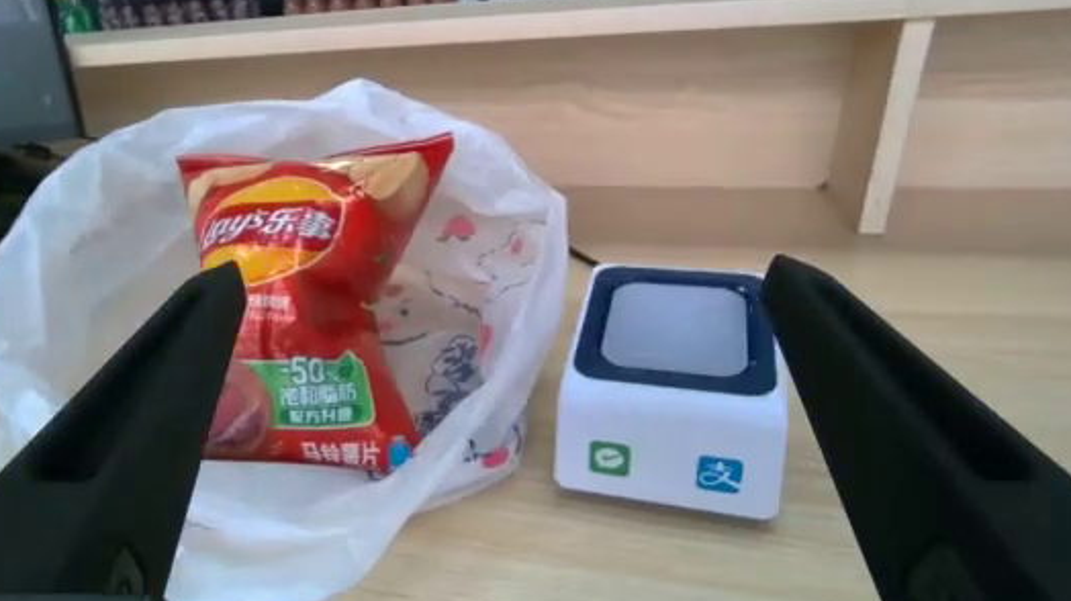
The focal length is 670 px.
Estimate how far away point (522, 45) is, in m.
0.59
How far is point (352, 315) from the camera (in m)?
0.35
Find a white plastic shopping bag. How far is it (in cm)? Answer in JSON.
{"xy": [291, 526], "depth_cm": 27.2}
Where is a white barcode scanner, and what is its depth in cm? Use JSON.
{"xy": [673, 399], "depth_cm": 28.1}
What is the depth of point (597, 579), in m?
0.28
